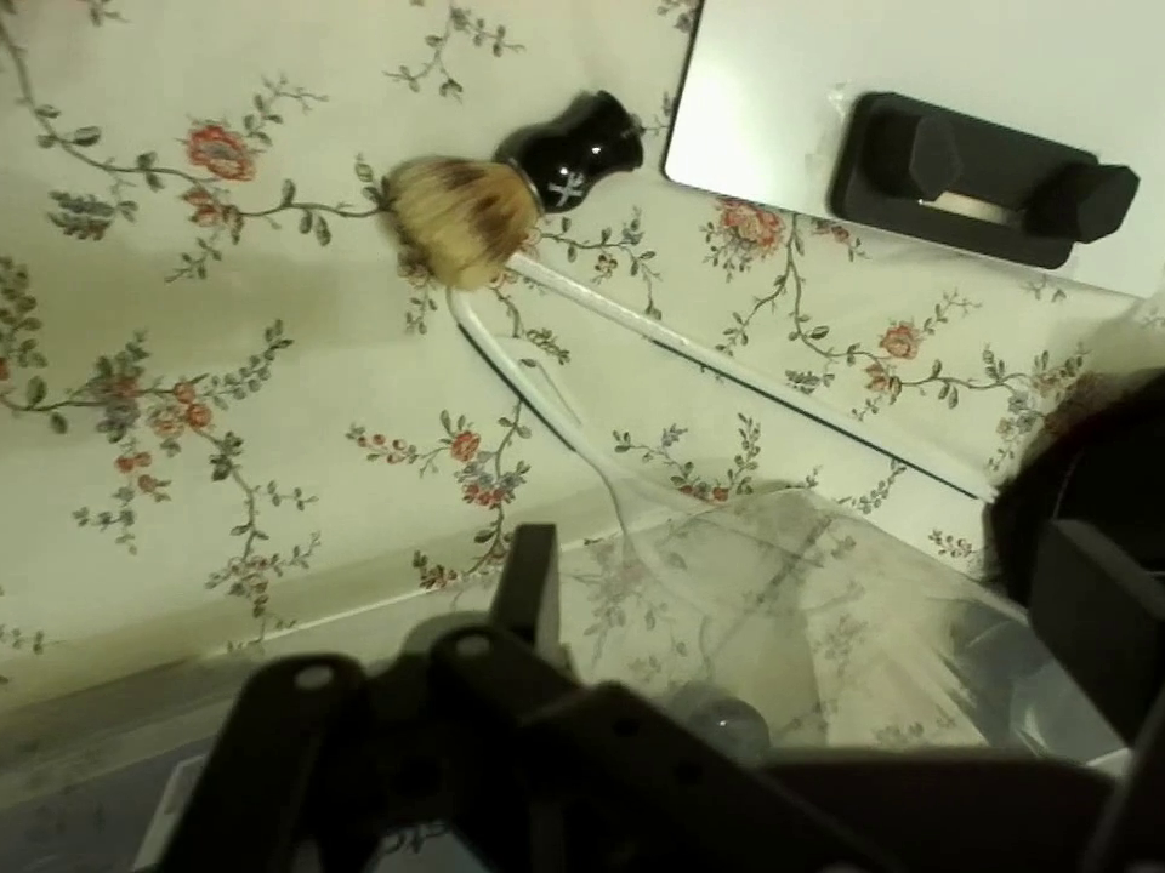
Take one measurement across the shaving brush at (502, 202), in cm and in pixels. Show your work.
True size ≈ 11.0 cm
Endpoints: (407, 239), (642, 149)
Apparent size = √((642 - 407)² + (239 - 149)²) = 252 px
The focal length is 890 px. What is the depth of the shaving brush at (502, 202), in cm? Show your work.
Distance = focal length · true size / apparent size = 890 · 11.0 / 252 = 38.8 cm
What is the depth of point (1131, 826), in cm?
7.5
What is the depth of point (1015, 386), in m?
0.506
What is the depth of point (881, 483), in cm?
50.5
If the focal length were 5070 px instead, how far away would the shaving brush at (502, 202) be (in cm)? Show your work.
Distance = focal length · true size / apparent size = 5070 · 11.0 / 252 = 221.3 cm
